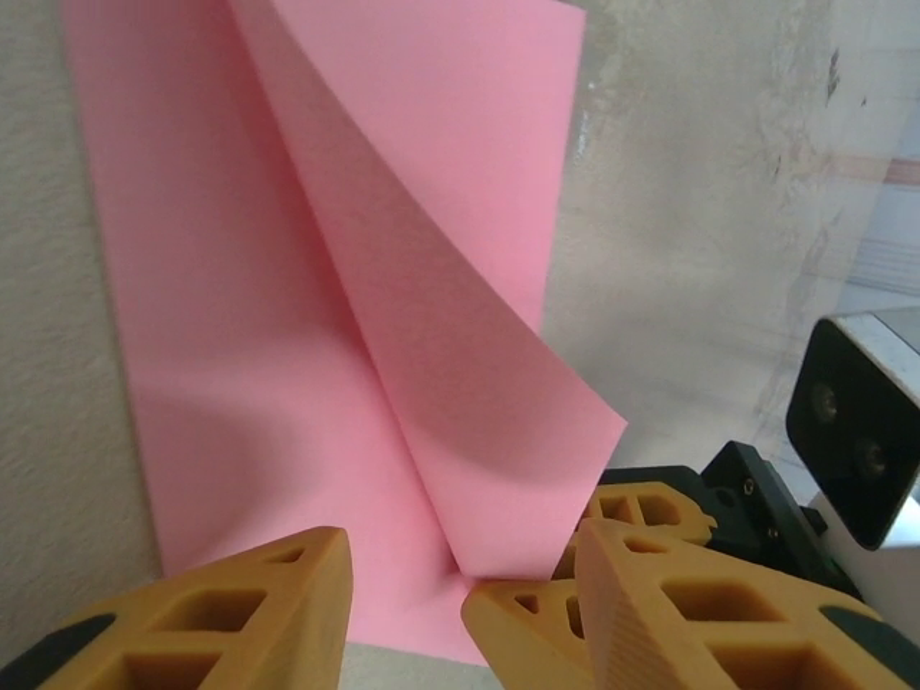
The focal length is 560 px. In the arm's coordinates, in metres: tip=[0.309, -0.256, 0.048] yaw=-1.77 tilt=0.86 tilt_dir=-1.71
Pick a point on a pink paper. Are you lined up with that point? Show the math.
Pink paper: pixel (337, 370)
Going straight down, the gripper lands at: (340, 470)
Offset right in the image ~ 0.001 m
Offset up in the image ~ 0.022 m
Image right, in the arm's axes = (cos(yaw), sin(yaw)) = (cos(-1.77), sin(-1.77)) = (-0.198, -0.980)
Image up, in the arm's axes = (-sin(yaw), cos(yaw)) = (0.980, -0.198)
Move = offset right * image right + offset up * image up = 0.001 * (-0.198, -0.980) + 0.022 * (0.980, -0.198) = (0.021, -0.005) m
Target = tip + move = (0.309, -0.256) + (0.021, -0.005) = (0.330, -0.261) m
Distance to move = sqrt(0.021**2 + (-0.005)**2) = 0.022 m
Lined up (within 0.02 m)? 0.022 >= 0.02, so no
